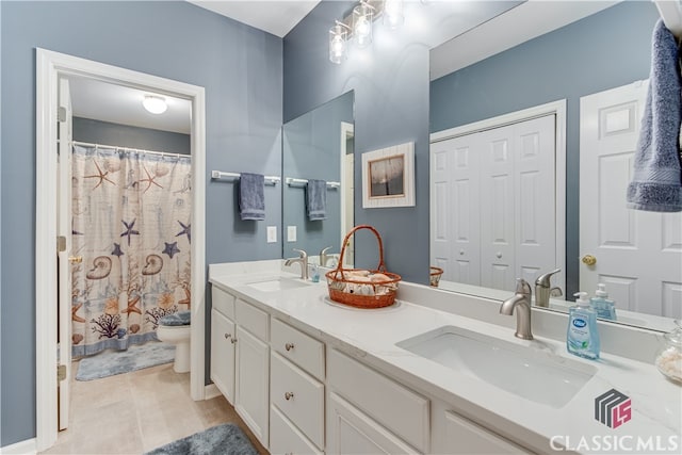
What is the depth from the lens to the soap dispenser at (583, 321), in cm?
85.0
